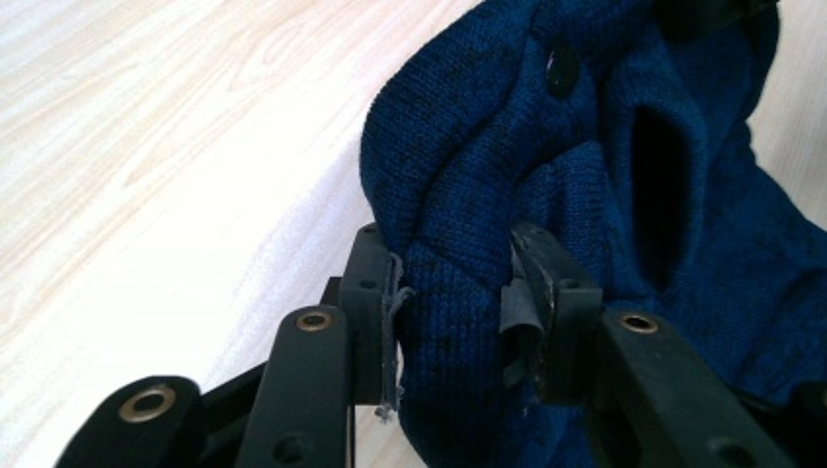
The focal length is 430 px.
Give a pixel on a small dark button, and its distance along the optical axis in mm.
560,65, 97 millimetres
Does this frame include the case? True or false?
False.
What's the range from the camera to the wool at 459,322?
Approximately 85 millimetres.
